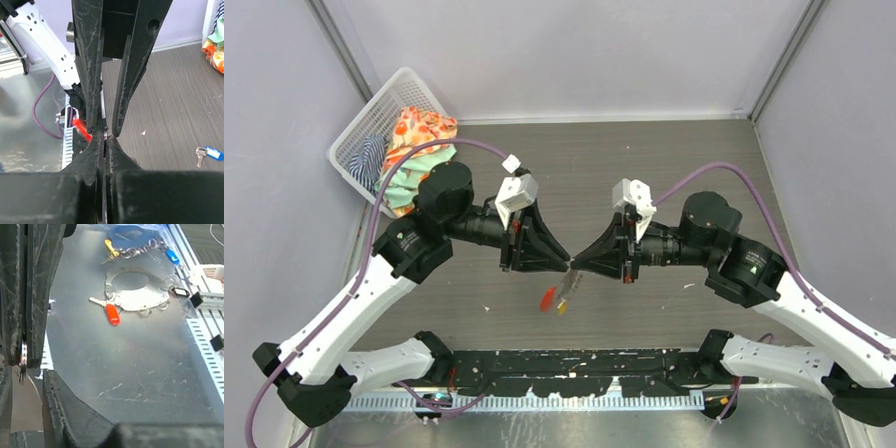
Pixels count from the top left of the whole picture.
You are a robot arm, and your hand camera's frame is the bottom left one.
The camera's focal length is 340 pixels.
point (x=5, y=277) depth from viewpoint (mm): 129
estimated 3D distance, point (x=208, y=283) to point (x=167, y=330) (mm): 235
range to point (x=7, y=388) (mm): 119
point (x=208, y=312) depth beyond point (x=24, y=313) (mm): 712
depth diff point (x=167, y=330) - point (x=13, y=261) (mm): 626
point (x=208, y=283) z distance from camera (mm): 917
